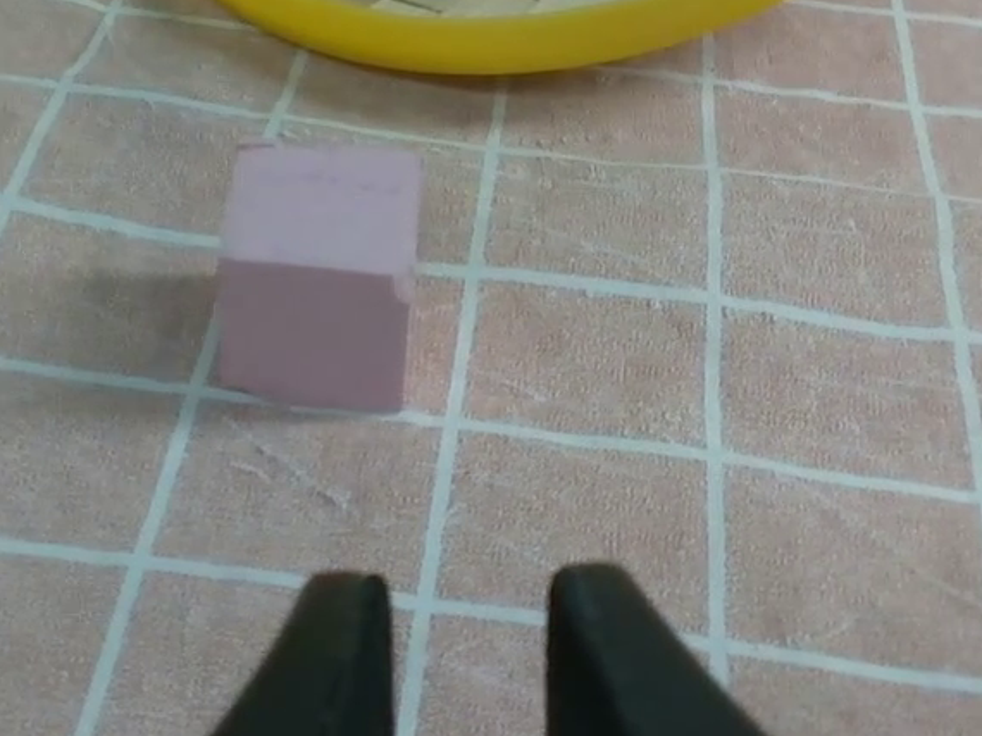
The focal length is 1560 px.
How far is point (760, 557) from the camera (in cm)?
26.4
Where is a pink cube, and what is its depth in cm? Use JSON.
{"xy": [326, 199], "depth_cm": 27.4}
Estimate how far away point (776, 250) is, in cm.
32.1
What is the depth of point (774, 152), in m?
0.347
